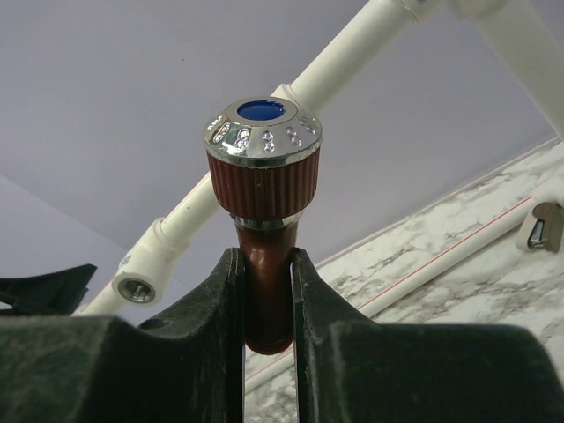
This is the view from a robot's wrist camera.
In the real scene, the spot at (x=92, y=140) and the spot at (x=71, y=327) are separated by 779 millimetres, point to point.
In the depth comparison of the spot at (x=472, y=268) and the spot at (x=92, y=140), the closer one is the spot at (x=472, y=268).
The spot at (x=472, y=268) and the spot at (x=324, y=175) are 298 millimetres apart.
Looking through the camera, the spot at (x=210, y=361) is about 79 millimetres away.
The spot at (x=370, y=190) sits 666 millimetres from the camera.
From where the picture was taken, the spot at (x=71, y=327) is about 36 millimetres away.
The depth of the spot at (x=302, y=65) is 532 millimetres.
